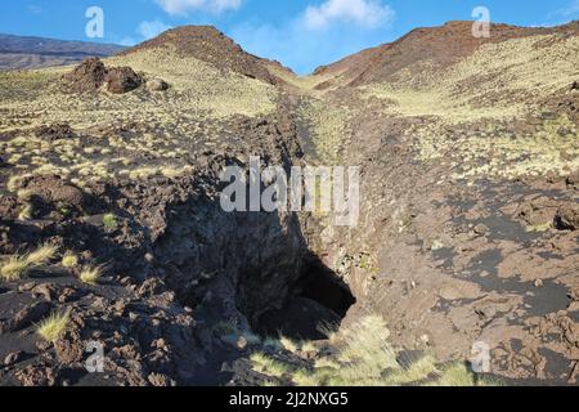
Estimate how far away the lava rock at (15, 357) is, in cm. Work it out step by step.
Edges: (3, 362), (24, 352)
Physical span ~ 28.0 cm
Apparent span = sqrt((24 - 3)**2 + (362 - 352)**2) = 23 px
Focal length ~ 490 px
Depth = focal length * physical span / apparent span = 490 * 28.0 / 23 = 596.5 cm
